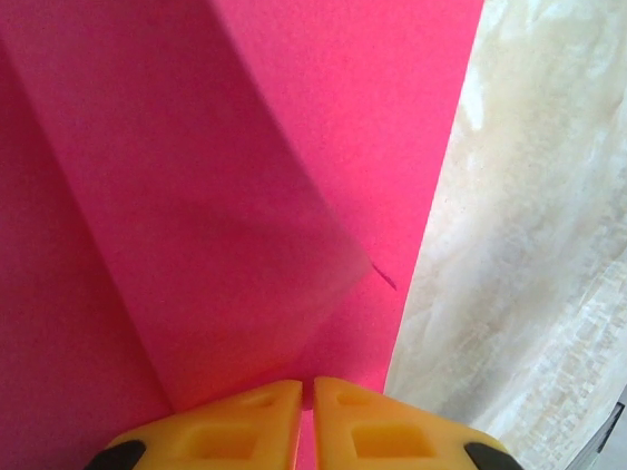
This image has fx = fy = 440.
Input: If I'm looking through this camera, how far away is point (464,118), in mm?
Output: Close to 93 mm.
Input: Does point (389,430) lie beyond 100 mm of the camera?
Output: Nope.
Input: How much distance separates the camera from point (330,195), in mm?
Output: Somewhere near 73 mm.
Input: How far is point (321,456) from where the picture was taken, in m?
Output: Point (321,456) sits about 0.061 m away.
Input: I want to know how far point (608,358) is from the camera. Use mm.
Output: I'd say 347 mm.
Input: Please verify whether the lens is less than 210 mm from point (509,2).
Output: Yep.
